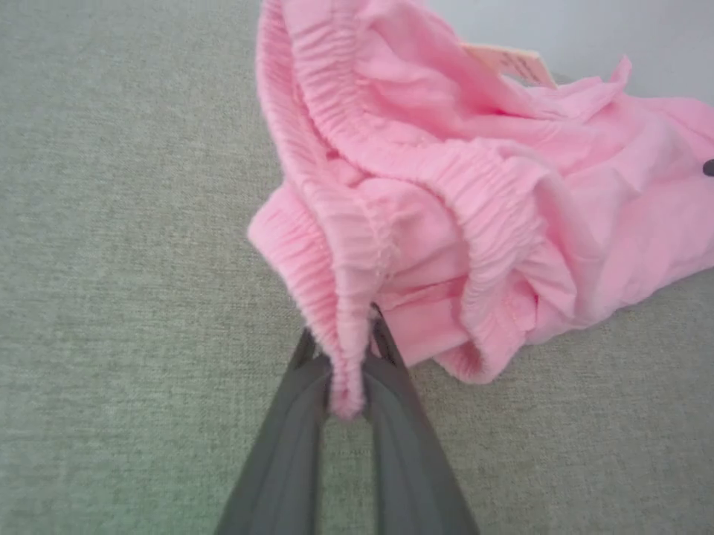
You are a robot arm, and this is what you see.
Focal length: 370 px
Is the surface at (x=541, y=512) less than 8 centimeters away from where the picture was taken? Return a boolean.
False
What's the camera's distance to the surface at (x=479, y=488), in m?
Roughly 0.120 meters.
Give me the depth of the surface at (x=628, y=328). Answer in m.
Somewhere near 0.165 meters.
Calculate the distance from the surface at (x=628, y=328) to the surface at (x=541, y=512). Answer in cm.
Around 9.3 centimeters, point to point.
